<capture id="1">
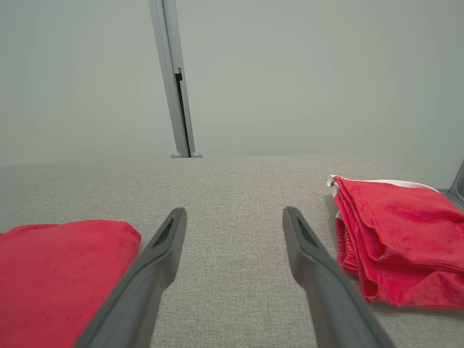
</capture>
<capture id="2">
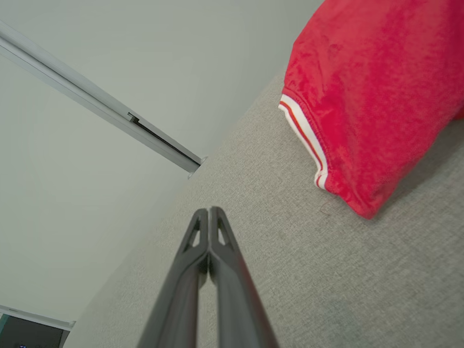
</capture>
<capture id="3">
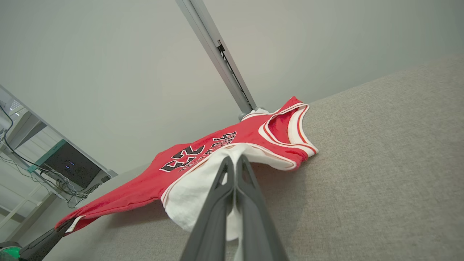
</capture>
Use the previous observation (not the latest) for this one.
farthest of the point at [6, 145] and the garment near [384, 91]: point at [6, 145]
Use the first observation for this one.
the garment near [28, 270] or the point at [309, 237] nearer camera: point at [309, 237]
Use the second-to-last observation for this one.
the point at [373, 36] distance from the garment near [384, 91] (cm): 4.2
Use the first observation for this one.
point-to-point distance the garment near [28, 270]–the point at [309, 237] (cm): 23.5
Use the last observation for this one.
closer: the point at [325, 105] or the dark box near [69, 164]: point at [325, 105]
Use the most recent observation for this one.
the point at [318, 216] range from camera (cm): 16.9
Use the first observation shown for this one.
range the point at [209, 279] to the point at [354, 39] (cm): 75.8
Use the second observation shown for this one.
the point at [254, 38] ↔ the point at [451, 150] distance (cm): 65.6
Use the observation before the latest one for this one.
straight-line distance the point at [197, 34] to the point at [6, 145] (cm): 64.4
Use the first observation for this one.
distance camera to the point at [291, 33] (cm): 68.9
